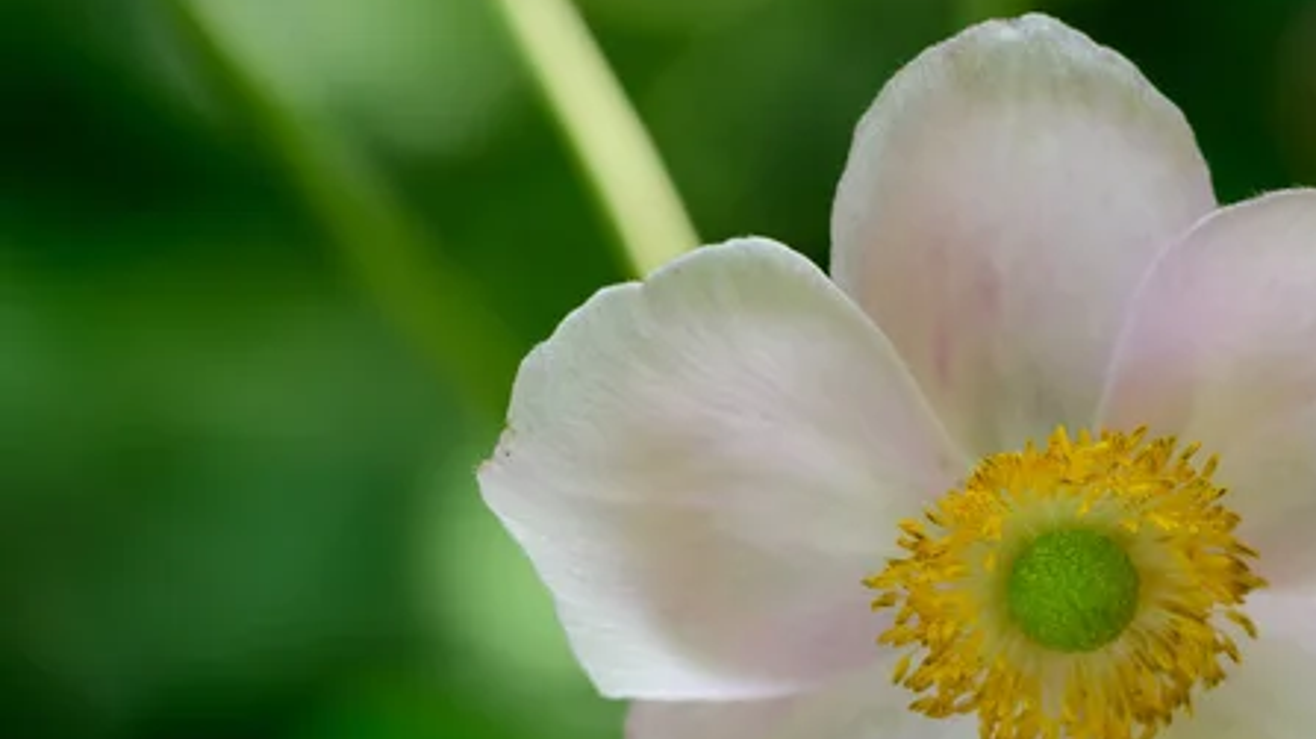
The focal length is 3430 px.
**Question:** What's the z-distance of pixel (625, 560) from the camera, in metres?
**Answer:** 0.156

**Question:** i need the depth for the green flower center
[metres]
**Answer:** 0.167

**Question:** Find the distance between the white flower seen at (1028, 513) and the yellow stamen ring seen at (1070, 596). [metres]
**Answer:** 0.005

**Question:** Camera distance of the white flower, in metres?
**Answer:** 0.167

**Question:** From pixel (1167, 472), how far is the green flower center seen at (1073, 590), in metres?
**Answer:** 0.008

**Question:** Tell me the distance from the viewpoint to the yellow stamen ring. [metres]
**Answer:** 0.167

